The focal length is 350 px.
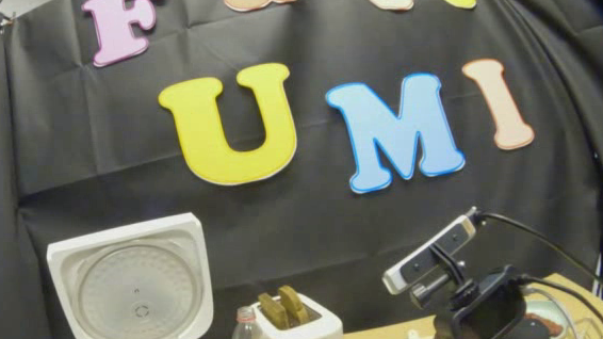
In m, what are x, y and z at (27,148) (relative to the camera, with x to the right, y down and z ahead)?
(-0.818, -0.102, 0.792)

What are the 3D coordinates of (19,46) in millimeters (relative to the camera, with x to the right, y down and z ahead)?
(-949, -581, 863)

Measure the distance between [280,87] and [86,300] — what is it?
2.366ft

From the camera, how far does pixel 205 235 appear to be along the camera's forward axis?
0.830 meters

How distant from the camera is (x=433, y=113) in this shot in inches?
36.12

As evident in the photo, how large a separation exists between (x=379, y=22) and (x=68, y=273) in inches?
41.62

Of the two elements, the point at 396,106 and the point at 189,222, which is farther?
the point at 396,106

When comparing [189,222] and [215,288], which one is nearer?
[189,222]

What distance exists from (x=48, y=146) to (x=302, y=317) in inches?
34.77

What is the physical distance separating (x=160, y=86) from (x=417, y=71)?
742mm

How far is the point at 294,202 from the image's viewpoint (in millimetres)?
867

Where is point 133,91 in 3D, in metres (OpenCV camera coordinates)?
(-0.454, -0.268, 0.862)

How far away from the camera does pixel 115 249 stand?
1.446 ft

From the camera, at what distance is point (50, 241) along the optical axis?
76.3 cm

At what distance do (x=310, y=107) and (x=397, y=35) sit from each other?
1.314 ft

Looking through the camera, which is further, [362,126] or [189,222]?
[362,126]

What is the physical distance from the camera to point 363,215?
88.4 centimetres

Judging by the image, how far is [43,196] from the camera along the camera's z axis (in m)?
0.775

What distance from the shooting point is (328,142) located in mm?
886

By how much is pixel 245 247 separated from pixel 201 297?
1.041 feet

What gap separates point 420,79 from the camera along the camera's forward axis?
0.921m
